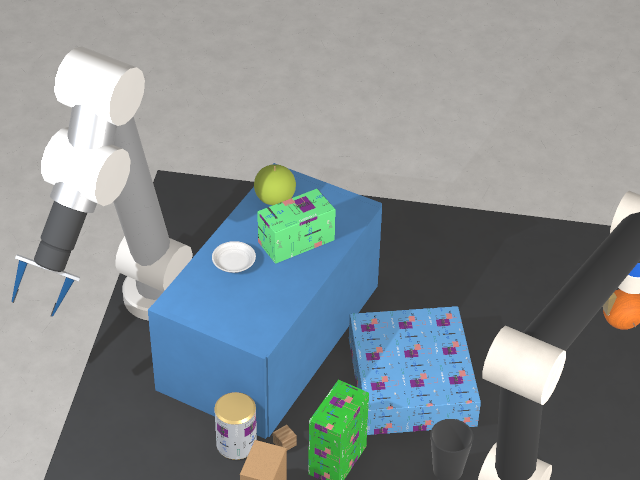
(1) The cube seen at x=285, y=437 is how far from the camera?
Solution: approximately 2.78 meters
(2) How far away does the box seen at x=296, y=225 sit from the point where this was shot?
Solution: approximately 2.79 meters
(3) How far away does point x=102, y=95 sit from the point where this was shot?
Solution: approximately 2.52 meters
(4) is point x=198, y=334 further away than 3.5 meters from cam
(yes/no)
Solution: no
